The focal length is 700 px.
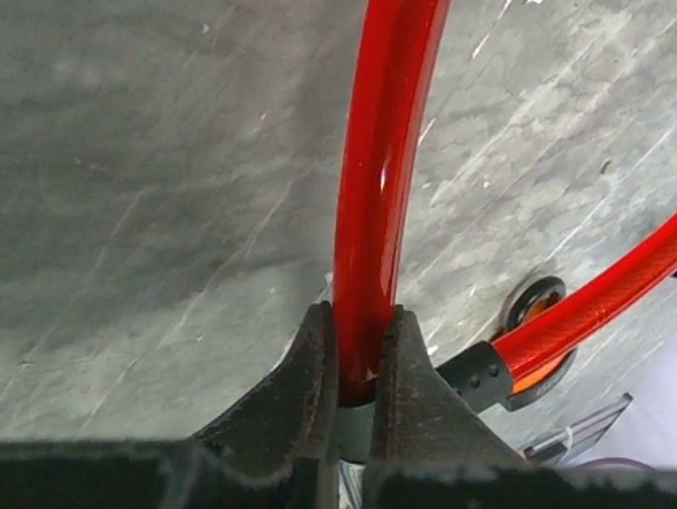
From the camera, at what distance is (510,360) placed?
180 mm

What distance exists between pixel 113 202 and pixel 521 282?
19.2 cm

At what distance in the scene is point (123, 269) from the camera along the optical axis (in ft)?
0.436

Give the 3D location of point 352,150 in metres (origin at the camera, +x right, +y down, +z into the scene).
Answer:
(0.003, -0.017, 0.116)

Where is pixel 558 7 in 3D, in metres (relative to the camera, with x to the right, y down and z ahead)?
(0.054, -0.061, 0.165)

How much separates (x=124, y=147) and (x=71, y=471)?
87 mm

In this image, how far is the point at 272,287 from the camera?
167 mm

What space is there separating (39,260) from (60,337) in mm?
21

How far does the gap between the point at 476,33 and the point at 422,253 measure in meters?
0.072

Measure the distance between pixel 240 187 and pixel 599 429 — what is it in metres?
0.689

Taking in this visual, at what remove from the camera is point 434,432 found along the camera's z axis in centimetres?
8.1

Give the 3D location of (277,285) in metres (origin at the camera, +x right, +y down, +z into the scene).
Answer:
(-0.014, 0.007, 0.168)

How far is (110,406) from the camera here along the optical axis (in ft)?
0.519

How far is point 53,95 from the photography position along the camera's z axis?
0.332 ft

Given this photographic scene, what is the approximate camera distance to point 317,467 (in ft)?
0.233

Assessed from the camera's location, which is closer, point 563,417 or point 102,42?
point 102,42

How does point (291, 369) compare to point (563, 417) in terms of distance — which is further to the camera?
point (563, 417)

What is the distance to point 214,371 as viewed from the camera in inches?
6.89

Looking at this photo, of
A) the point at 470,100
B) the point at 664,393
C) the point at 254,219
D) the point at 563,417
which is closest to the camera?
the point at 254,219

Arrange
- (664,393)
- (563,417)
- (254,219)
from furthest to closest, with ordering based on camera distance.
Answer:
(664,393)
(563,417)
(254,219)

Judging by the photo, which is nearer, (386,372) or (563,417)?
(386,372)

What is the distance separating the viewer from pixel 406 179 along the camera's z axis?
4.70 inches

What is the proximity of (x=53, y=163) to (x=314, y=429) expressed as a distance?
2.30 inches
